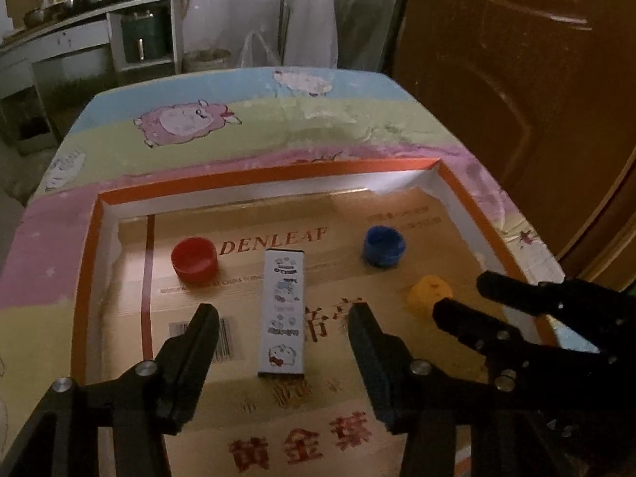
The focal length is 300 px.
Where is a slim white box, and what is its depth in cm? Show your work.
Position in the image: (282, 339)
Edge pixels: (262, 311), (304, 311)
Apparent size = 304 - 262 = 42 px
True size ≈ 2.3 cm
Distance from the camera = focal length · true size / apparent size = 300 · 2.3 / 42 = 16.4 cm
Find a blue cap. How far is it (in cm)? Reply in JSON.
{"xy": [384, 244], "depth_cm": 20.0}
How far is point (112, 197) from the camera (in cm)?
19.6
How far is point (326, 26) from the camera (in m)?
1.063
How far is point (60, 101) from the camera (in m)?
1.275
